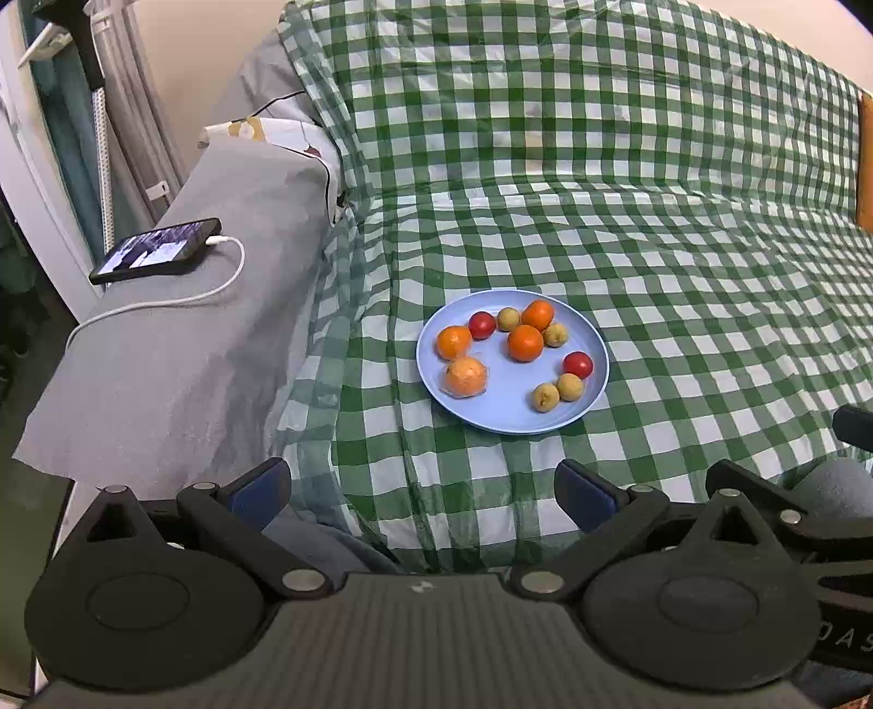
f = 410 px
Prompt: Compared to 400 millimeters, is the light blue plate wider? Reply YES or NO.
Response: NO

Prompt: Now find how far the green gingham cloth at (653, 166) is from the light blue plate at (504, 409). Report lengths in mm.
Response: The real-world distance between the light blue plate at (504, 409) and the green gingham cloth at (653, 166) is approximately 642 millimeters.

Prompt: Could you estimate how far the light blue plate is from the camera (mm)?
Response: The light blue plate has a depth from the camera of 379 millimeters.

